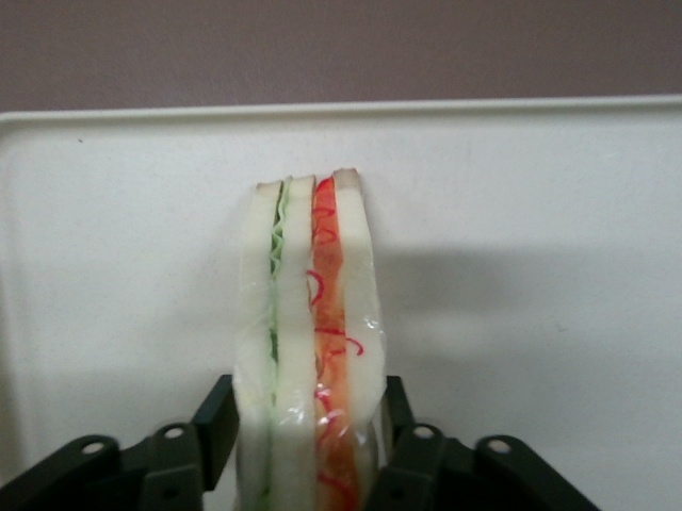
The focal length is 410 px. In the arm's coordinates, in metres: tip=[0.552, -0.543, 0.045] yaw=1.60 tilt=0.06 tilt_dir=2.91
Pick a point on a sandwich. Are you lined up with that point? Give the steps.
Sandwich: pixel (309, 341)
Spot straight below the gripper: (313, 393)
Gap right in the image: about 0.001 m
Gap up in the image: about 0.029 m
Image right, in the arm's axes = (cos(yaw), sin(yaw)) = (cos(1.60), sin(1.60)) = (-0.029, 1.000)
Image up, in the arm's axes = (-sin(yaw), cos(yaw)) = (-1.000, -0.029)
Move = gap right * image right + gap up * image up = 0.001 * (-0.029, 1.000) + 0.029 * (-1.000, -0.029) = (-0.029, 0.000) m
New position = tip + move = (0.552, -0.543) + (-0.029, 0.000) = (0.523, -0.543) m
Length of the move = sqrt((-0.029)^2 + 0.000^2) = 0.029 m
Lined up (within 0.02 m)? 0.029 >= 0.02, so no
